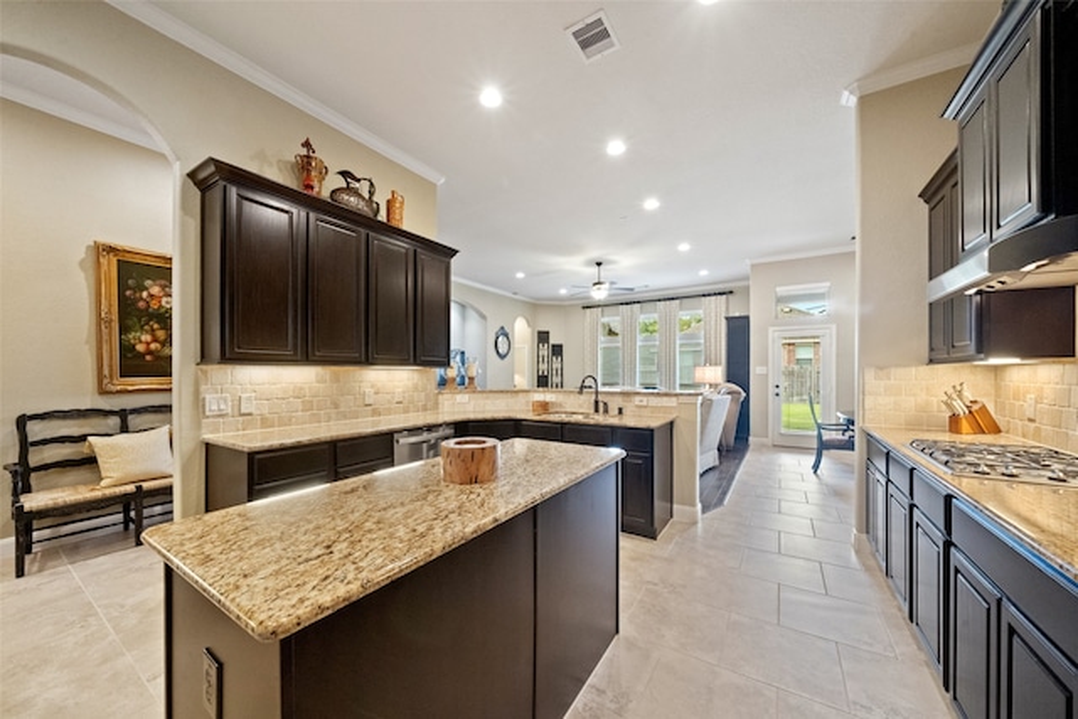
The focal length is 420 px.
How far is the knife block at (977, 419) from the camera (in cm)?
243.2
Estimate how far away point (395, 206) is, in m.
3.36
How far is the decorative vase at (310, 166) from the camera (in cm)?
280.3
